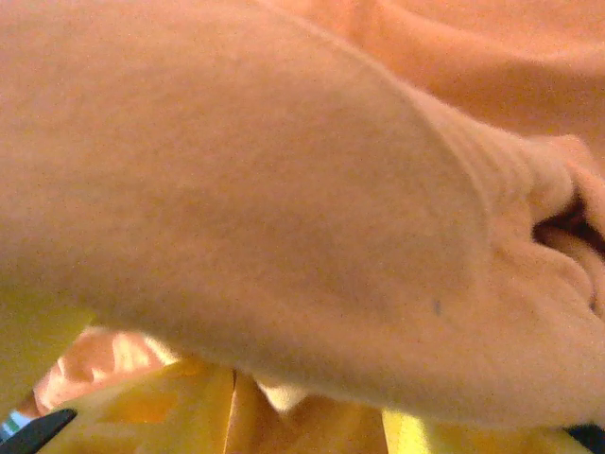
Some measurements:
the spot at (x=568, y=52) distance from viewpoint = 0.13 m
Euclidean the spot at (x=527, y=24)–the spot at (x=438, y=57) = 0.03 m
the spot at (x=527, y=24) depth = 0.14 m
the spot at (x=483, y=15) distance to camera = 0.15 m
